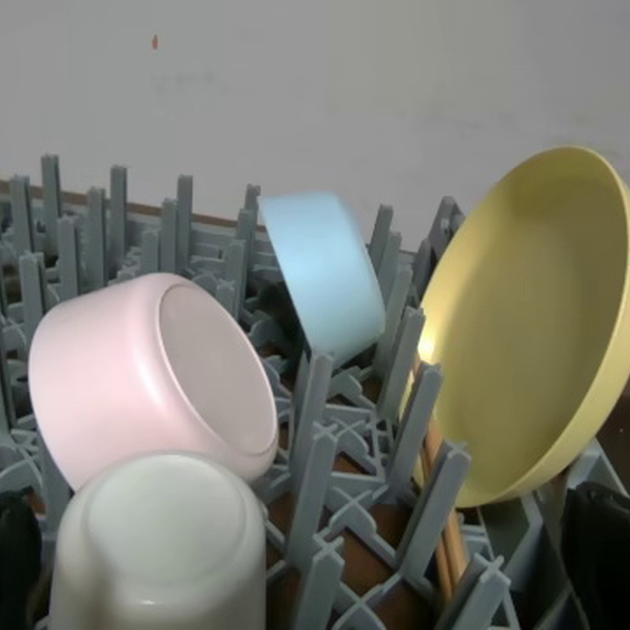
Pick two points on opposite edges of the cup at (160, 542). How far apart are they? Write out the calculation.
Physical size ~ 5.6 cm
Edge pixels: (58, 542), (265, 542)
Size in pixels = 265 - 58 = 207 px
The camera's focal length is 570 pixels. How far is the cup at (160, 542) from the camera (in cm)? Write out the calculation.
Distance = focal length * physical size / size in pixels = 570 * 5.6 / 207 = 15.4 cm
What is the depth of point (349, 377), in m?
0.369
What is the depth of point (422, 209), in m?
0.606
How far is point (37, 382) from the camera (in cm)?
20.7
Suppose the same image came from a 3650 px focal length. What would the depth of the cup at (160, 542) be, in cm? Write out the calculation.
Distance = focal length * physical size / size in pixels = 3650 * 5.6 / 207 = 98.7 cm
